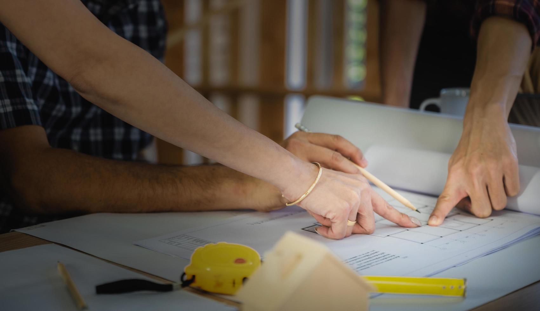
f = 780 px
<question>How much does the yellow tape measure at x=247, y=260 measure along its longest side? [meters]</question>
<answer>0.279 meters</answer>
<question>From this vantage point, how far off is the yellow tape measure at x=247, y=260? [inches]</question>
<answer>31.5 inches</answer>
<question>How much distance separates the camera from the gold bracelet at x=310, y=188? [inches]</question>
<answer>37.0 inches</answer>
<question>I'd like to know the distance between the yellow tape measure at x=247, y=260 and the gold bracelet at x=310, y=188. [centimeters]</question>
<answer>16.9 centimeters</answer>
